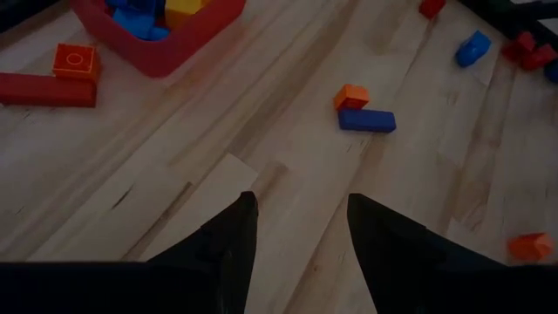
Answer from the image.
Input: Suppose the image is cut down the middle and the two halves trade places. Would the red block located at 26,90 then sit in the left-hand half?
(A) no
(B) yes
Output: A
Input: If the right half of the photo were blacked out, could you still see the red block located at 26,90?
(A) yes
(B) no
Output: A
